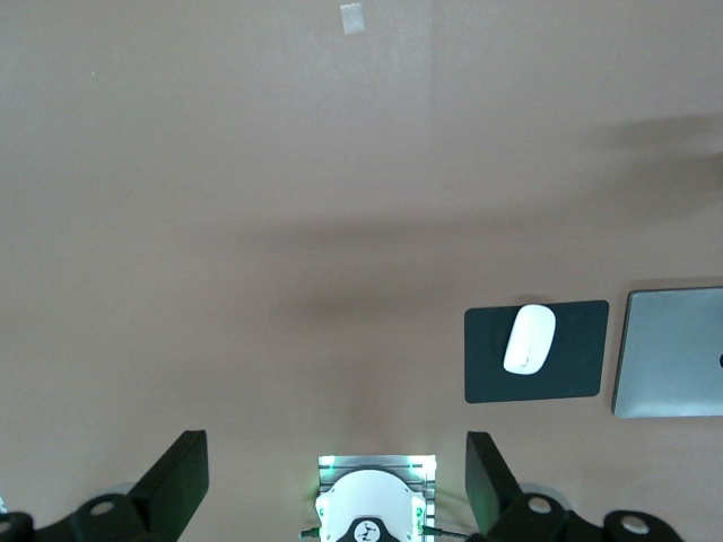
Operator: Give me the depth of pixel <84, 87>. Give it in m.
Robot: Pixel <84, 87> sits about 0.543 m away.
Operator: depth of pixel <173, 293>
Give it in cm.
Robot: Approximately 63.7 cm.
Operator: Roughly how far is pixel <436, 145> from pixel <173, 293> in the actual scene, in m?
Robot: It's about 0.425 m.
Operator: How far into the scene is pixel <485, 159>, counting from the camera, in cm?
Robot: It's about 56.1 cm away.
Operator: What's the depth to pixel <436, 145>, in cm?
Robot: Approximately 55.6 cm.
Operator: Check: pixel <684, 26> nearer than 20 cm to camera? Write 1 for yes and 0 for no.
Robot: 0
